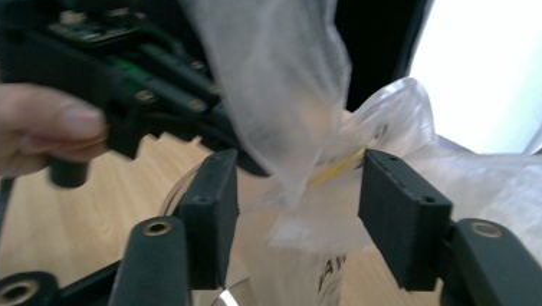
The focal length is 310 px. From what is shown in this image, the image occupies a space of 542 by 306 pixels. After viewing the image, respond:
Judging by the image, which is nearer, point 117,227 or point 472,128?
point 117,227

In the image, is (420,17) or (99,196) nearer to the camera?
(99,196)

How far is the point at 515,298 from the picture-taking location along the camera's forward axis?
0.048 meters

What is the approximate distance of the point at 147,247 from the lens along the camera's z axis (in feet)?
0.198

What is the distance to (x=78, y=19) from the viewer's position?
0.450 feet

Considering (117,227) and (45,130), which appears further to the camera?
(117,227)

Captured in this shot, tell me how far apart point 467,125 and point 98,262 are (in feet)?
6.012

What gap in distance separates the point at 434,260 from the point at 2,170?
22.2 cm

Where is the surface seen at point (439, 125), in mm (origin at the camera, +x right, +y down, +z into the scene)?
(951, -154, 1758)

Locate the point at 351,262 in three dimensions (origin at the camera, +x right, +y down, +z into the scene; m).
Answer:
(0.090, 0.122, 0.346)

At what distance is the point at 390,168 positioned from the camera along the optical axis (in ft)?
0.285

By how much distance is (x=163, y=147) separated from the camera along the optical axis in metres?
0.496

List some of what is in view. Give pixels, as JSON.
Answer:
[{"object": "bag", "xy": [306, 178]}]

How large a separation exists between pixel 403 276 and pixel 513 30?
1773mm

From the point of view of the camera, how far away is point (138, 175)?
1.415 ft

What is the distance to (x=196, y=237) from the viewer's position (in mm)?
71

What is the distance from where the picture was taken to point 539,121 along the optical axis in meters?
1.435

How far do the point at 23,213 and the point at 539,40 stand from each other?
182.7cm
